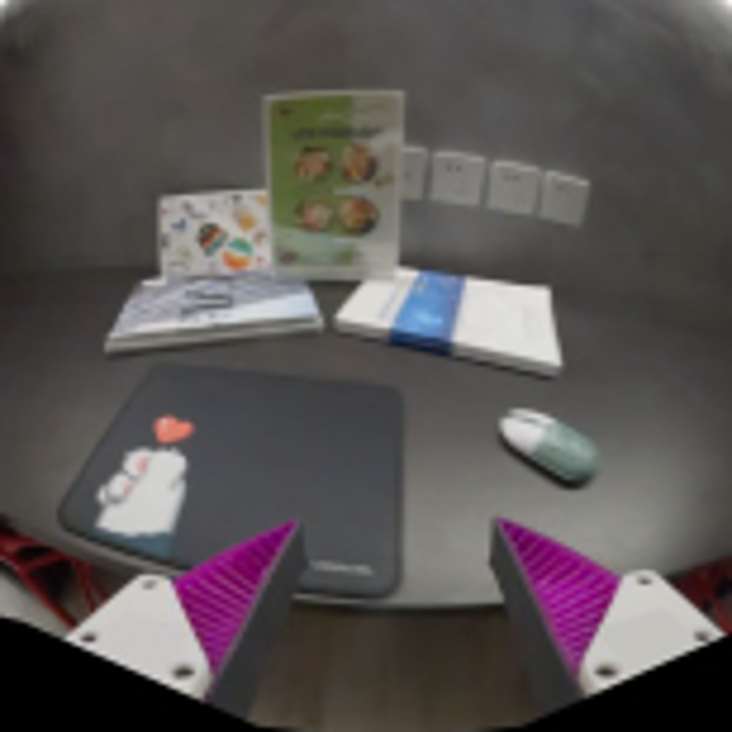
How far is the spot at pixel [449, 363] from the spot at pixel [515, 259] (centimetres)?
32.6
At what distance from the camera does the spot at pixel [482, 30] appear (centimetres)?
49.1
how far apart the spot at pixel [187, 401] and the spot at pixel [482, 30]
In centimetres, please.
69.9
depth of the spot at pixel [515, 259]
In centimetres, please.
71.2
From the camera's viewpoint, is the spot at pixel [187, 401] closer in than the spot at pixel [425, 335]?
Yes.
